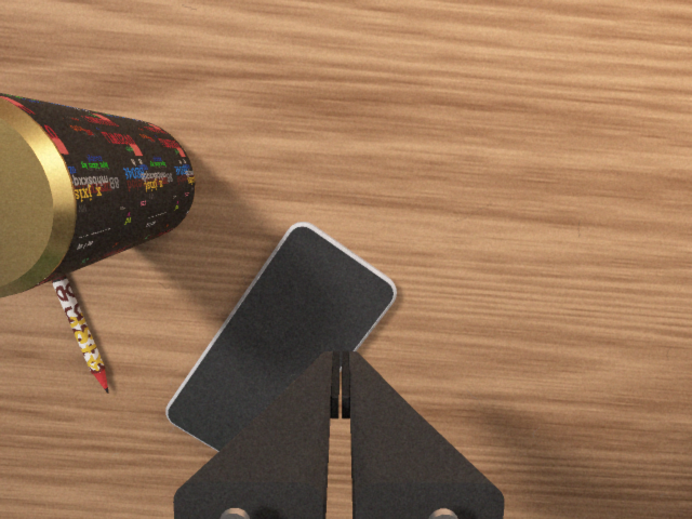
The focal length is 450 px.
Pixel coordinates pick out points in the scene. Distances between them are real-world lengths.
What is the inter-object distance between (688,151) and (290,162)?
22.4 centimetres

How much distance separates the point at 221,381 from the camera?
0.891 ft

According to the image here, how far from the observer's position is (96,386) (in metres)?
0.282

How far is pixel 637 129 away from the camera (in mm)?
247

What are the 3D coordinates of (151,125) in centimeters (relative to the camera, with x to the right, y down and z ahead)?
(-10.1, -7.0, 23.3)

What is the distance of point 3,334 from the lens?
274 mm

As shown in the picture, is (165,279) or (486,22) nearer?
(486,22)

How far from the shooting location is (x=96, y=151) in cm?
15.7

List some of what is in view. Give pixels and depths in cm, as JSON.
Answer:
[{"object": "can", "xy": [81, 188], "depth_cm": 14.3}, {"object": "pen", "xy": [80, 329], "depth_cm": 26.6}, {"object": "phone", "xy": [280, 332], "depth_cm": 26.5}]

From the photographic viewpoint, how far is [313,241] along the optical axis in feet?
0.830

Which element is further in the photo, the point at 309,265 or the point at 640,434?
the point at 640,434

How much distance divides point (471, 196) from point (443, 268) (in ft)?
0.148

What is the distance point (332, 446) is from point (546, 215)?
0.196m

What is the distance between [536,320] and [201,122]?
8.98 inches

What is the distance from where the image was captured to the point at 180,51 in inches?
9.41

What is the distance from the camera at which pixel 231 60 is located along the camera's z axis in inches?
9.44

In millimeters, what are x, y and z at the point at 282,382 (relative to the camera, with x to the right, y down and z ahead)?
(-39, 75, 272)
